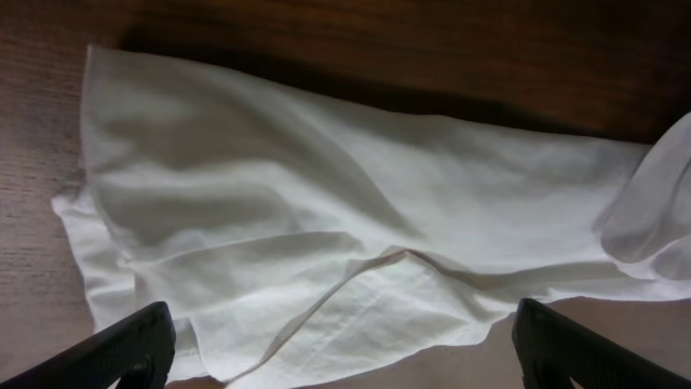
### the depth at point (164,226)?
About 13.7 cm

### How far does point (578,55) sit from point (67,137)?
About 22.5 cm

### From point (552,158), how far is point (164,226)?
About 17.7 cm

